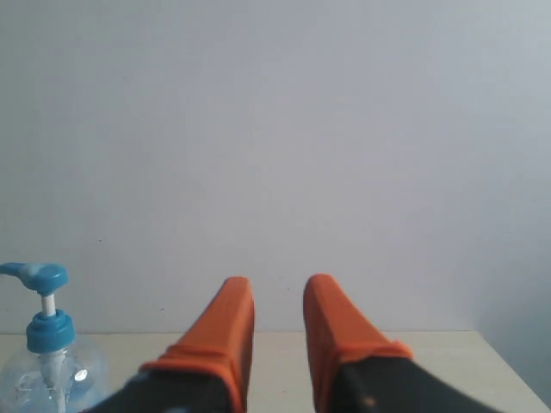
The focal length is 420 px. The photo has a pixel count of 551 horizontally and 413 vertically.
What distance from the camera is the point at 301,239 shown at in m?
0.671

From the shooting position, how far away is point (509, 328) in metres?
0.727

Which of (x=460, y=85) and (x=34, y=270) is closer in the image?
(x=34, y=270)

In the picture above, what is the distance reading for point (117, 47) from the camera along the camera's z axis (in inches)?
22.97

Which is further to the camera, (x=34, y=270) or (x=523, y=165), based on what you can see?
(x=523, y=165)

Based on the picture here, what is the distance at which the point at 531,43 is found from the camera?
603 mm

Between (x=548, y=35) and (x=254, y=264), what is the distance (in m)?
0.542

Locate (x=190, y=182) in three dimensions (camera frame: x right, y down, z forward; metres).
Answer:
(-0.126, -0.011, 0.642)

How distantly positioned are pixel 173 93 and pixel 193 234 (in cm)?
21.7

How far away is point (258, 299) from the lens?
0.697 m

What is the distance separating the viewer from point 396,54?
0.600 m

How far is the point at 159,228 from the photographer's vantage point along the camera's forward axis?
0.662 m

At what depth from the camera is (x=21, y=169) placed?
2.056 feet

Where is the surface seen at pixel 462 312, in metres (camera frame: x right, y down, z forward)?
(0.316, 0.206, 0.717)

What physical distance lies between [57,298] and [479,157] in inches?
27.29

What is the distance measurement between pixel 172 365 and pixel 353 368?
3.1 centimetres

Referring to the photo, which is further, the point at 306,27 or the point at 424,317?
the point at 424,317

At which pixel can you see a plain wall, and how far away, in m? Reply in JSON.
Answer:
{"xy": [302, 130], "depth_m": 0.623}
